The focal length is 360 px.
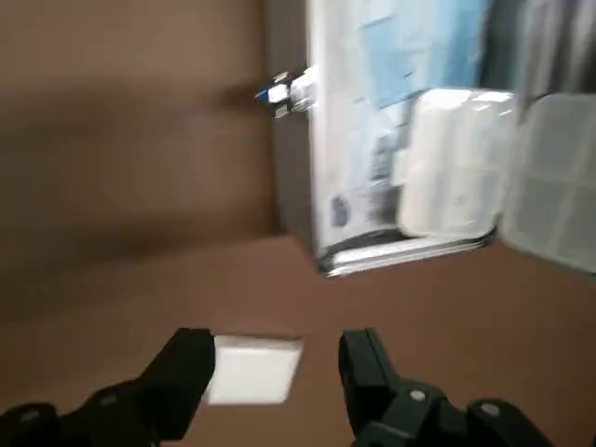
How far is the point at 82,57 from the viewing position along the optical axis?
26.8cm

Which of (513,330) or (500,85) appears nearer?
(500,85)

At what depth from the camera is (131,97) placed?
0.286 meters

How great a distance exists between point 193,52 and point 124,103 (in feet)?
0.227

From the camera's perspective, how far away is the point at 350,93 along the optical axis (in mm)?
250

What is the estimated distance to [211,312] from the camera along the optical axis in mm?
370

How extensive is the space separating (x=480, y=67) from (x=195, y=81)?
0.732 ft

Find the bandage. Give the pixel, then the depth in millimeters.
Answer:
(253, 372), 399 millimeters

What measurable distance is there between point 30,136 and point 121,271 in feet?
0.426

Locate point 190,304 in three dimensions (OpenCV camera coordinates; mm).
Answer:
(-110, 77, 360)

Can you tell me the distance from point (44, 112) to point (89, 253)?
119mm

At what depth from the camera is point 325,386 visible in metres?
0.453

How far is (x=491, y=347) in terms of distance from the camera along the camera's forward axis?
1.760 feet

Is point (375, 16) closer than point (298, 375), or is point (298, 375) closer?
point (375, 16)

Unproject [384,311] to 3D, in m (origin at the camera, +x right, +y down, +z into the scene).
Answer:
(0.103, 0.104, 0.445)

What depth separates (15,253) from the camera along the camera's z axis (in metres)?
0.294

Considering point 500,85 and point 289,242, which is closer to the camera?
point 500,85

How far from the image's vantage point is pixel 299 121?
0.253 metres
